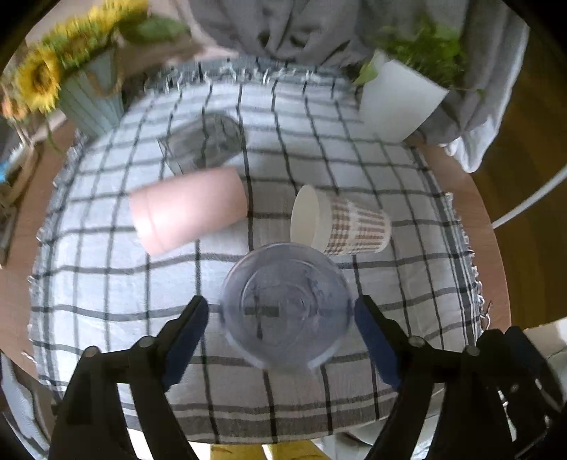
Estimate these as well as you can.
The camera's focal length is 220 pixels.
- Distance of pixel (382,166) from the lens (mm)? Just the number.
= 309
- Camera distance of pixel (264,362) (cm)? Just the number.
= 9.2
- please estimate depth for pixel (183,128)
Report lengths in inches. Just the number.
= 11.5
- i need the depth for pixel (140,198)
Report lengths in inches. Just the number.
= 6.3
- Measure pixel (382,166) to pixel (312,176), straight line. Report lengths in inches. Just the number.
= 5.0
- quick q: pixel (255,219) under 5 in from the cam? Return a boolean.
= False
